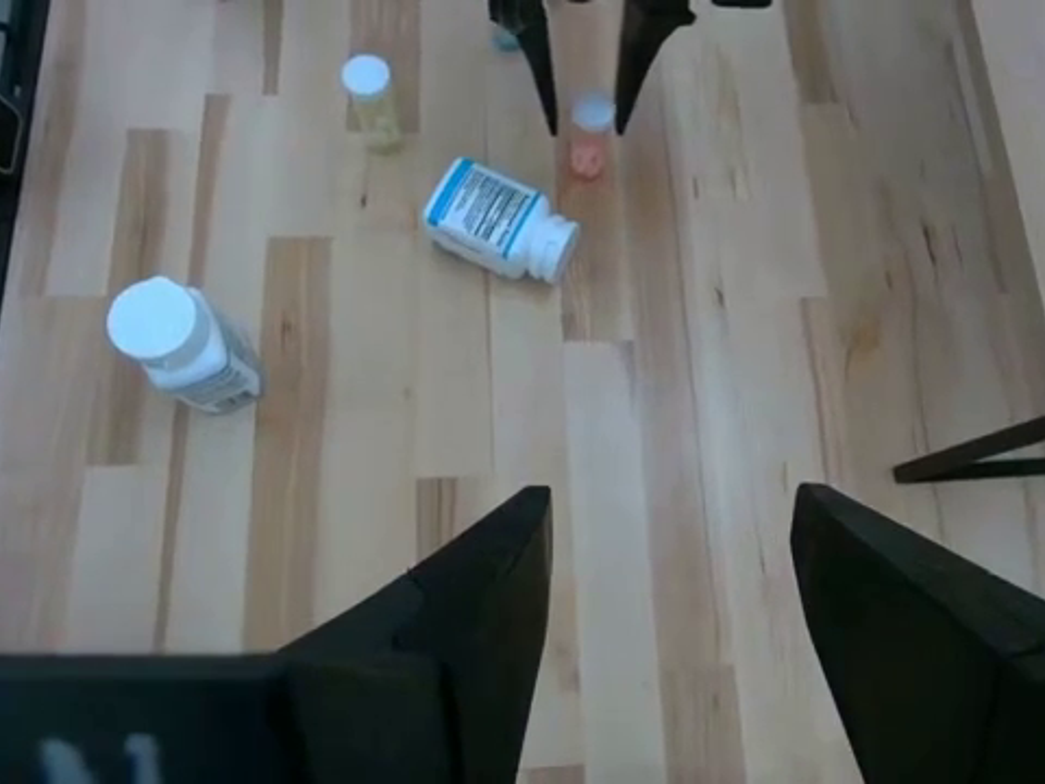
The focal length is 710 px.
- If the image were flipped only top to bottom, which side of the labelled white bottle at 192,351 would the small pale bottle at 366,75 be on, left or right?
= right
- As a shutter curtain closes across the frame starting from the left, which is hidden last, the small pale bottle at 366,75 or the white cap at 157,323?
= the small pale bottle
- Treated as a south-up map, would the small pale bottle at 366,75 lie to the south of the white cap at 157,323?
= yes
